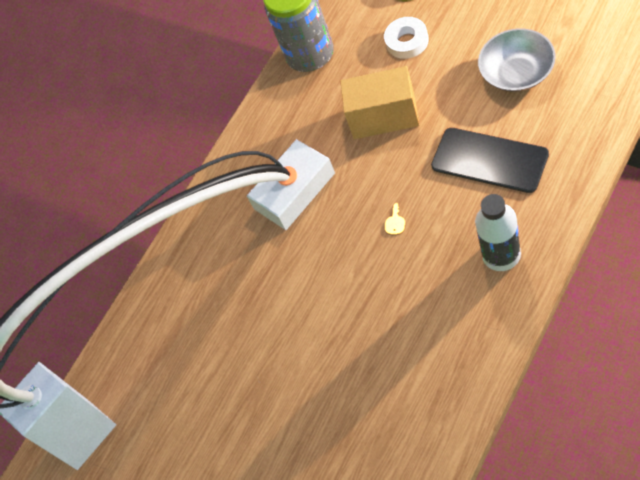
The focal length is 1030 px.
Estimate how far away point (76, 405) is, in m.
1.294
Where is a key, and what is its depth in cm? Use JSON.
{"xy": [395, 223], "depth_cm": 143.3}
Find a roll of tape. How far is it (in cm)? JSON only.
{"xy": [408, 46], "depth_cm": 155.3}
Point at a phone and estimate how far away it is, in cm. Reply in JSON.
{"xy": [490, 159], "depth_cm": 144.0}
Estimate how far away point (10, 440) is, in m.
2.473
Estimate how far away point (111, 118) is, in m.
2.876
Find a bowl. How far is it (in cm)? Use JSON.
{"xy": [516, 59], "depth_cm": 151.4}
